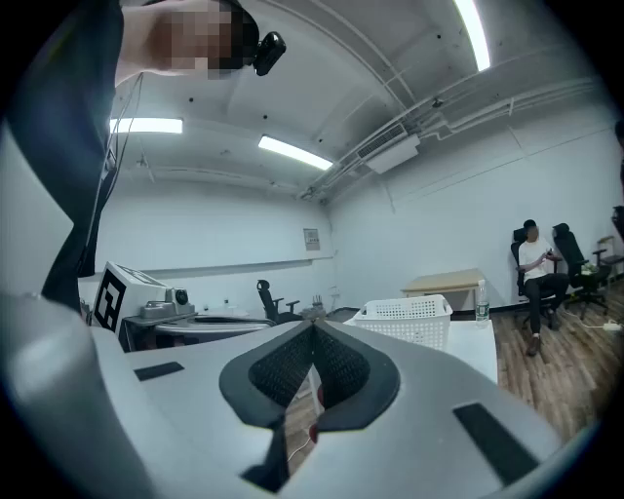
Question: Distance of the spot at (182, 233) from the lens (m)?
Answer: 2.074m

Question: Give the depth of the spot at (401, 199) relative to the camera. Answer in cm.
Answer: 255.4cm

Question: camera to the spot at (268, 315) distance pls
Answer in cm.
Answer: 220.5cm

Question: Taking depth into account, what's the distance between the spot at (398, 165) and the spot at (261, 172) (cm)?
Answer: 278.2cm

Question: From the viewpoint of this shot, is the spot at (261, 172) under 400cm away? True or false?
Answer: true

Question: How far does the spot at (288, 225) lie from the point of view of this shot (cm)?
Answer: 333.4cm

